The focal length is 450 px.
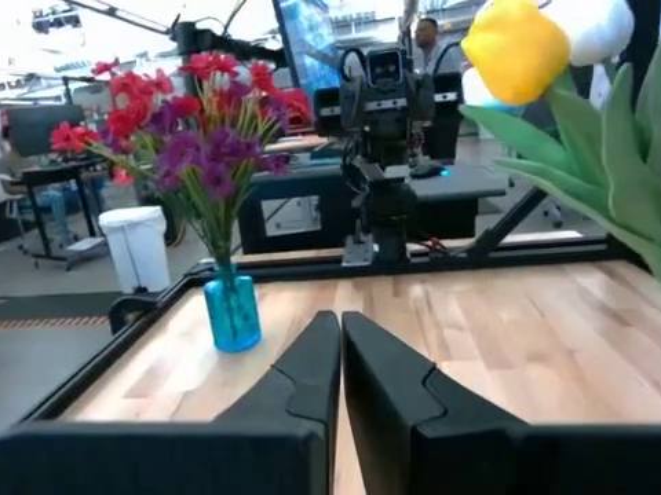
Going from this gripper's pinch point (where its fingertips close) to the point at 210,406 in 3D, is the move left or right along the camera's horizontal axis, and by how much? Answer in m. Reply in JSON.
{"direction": "left", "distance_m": 0.127}

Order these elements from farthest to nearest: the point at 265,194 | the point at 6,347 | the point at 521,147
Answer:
1. the point at 6,347
2. the point at 265,194
3. the point at 521,147

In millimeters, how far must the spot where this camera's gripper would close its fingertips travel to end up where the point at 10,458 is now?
81

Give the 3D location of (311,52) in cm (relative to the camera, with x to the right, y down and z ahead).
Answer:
(-5.1, -51.5, 118.0)

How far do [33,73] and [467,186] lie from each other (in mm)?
5087

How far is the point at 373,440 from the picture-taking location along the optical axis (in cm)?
7.7

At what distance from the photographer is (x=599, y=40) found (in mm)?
230

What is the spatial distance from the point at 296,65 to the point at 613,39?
2.952 feet

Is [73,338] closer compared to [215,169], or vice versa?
[215,169]

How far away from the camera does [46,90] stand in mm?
4532

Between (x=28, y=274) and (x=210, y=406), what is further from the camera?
(x=28, y=274)

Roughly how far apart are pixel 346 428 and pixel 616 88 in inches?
12.72

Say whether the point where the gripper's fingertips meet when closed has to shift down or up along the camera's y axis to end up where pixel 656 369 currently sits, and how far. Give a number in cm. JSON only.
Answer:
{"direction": "down", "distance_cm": 9.7}

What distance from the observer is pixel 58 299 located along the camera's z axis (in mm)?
3224

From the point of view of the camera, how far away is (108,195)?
477.3 centimetres

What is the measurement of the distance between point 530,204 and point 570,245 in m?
0.115

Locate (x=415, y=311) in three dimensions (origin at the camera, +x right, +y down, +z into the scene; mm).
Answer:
(114, 87, 617)

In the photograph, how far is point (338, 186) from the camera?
3.546 ft

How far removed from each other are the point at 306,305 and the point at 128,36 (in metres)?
5.007

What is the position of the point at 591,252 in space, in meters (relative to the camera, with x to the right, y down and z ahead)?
(0.413, 0.008, 0.733)

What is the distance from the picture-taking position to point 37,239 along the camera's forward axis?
15.456 feet

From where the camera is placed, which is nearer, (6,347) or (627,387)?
(627,387)

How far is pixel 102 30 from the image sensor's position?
4487mm

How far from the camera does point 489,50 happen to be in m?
0.218

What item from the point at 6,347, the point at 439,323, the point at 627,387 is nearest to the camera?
the point at 627,387

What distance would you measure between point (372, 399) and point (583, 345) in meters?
0.502

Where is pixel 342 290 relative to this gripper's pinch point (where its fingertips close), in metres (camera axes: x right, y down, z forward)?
(0.015, 0.049, 0.605)
